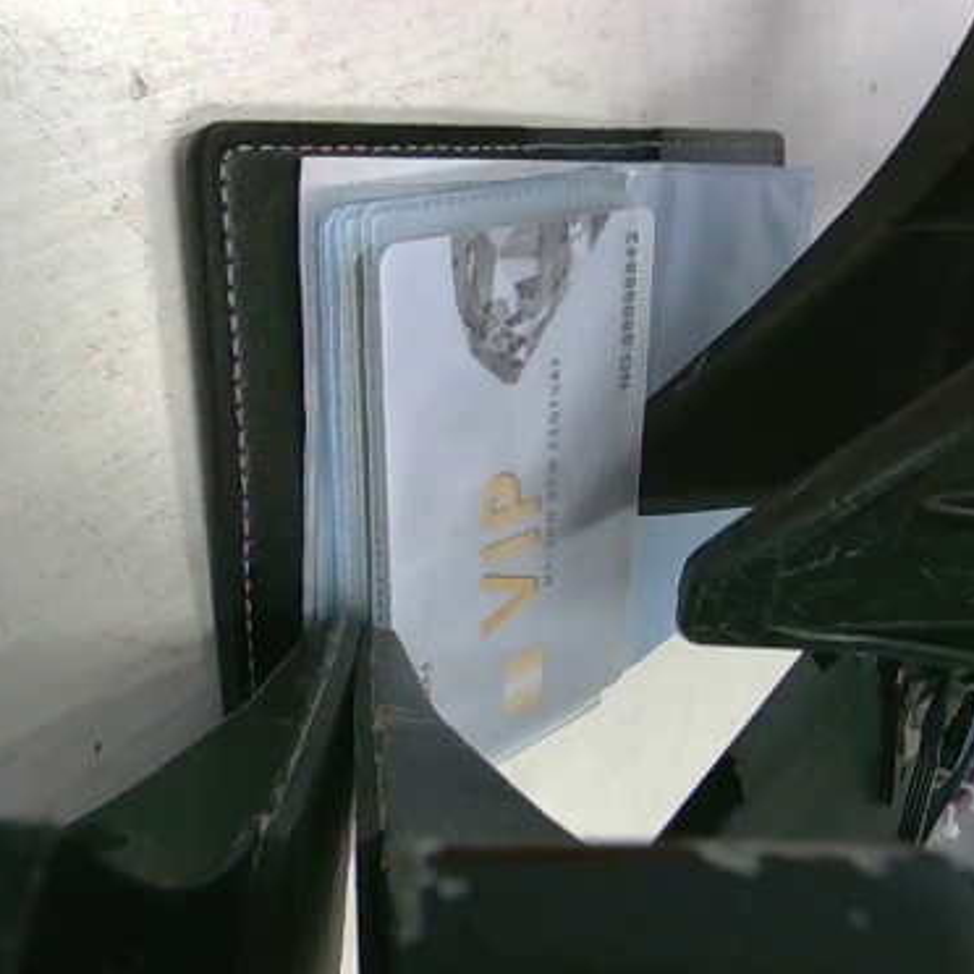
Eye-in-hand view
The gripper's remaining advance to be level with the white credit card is 3.6 centimeters.
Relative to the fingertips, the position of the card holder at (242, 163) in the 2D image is higher.
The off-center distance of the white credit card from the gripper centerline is 2.2 centimeters to the right.
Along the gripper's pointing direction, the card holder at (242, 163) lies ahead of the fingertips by 3.2 centimeters.
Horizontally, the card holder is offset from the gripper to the left.
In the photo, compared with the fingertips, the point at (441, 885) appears lower.
